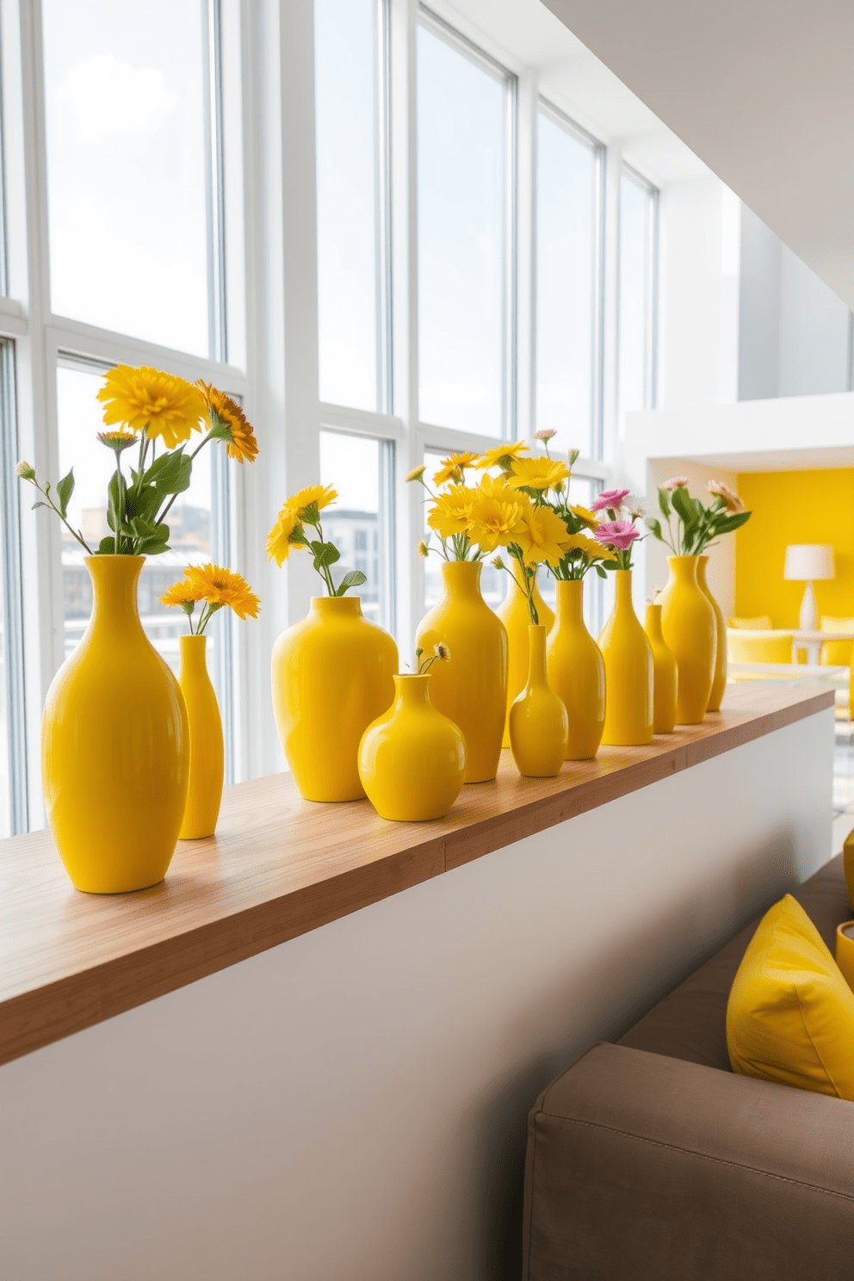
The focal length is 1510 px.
Q: How far is pixel (514,987) to pixel (128,685)?
1: 93 cm
2: 57 cm
A: 2: 57 cm
Q: Given the glossy yellow vase at (115,743) and pixel (772,1017), return the one farther from the camera.
1: pixel (772,1017)
2: the glossy yellow vase at (115,743)
A: 1: pixel (772,1017)
Q: What is the depth value of pixel (128,685)?
1: 42 cm
2: 259 cm
3: 142 cm
4: 78 cm
A: 3: 142 cm
Q: Is pixel (786,4) set back farther from the camera than the yellow flower at (152,402)?
1: No
2: Yes
A: 2: Yes
Q: Range to pixel (514,987)?
1: 85 cm
2: 167 cm
A: 2: 167 cm
